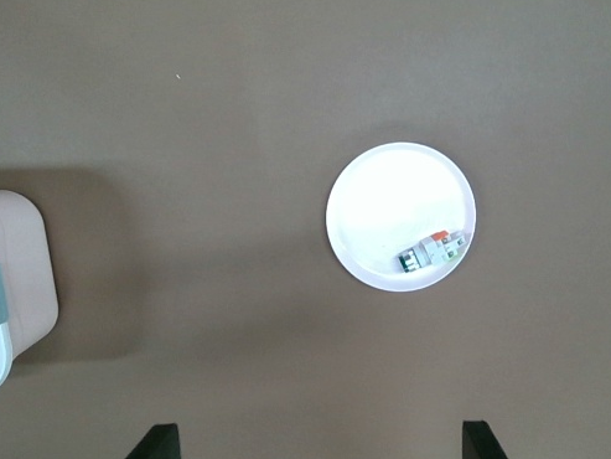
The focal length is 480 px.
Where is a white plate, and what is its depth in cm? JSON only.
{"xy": [402, 192], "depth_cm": 59.8}
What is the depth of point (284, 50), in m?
0.570
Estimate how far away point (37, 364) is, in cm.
65.0
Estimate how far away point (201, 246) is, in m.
0.617
